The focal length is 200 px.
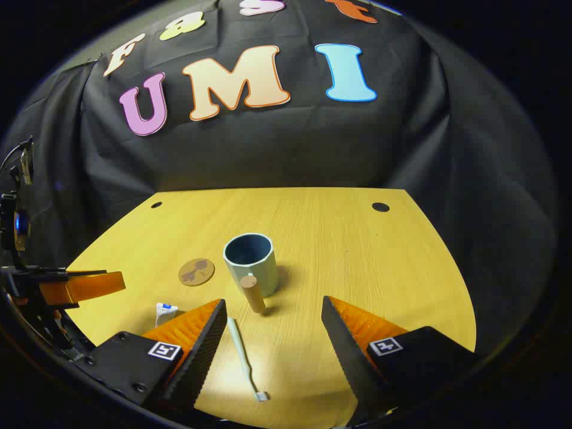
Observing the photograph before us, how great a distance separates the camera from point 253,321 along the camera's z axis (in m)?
0.248

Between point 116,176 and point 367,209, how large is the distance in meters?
1.091

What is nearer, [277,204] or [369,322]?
[369,322]

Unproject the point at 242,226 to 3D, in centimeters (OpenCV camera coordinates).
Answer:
(-11.4, 3.6, 48.7)

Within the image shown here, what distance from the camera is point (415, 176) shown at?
1.999 ft

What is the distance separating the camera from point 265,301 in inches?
11.21

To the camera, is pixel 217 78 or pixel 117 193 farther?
pixel 117 193

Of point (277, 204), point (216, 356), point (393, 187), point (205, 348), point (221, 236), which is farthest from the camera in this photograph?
point (393, 187)

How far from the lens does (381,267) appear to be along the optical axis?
32.1cm

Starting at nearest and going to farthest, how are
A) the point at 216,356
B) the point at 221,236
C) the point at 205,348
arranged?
1. the point at 205,348
2. the point at 216,356
3. the point at 221,236

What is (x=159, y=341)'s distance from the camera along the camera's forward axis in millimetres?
63

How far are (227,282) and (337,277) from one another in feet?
0.662

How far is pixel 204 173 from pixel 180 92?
404mm

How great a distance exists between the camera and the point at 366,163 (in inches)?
24.72

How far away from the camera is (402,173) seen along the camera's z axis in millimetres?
625

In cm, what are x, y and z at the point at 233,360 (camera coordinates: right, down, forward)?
(-6.8, 23.1, 18.5)

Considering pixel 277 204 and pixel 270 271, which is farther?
pixel 277 204

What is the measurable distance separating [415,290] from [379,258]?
109mm

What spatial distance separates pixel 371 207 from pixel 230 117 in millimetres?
568

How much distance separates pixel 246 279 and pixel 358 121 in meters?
0.630

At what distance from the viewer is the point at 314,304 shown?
270mm

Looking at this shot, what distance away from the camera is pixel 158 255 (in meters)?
0.393

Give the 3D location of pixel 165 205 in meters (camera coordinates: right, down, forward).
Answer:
(-0.471, -0.042, 0.647)
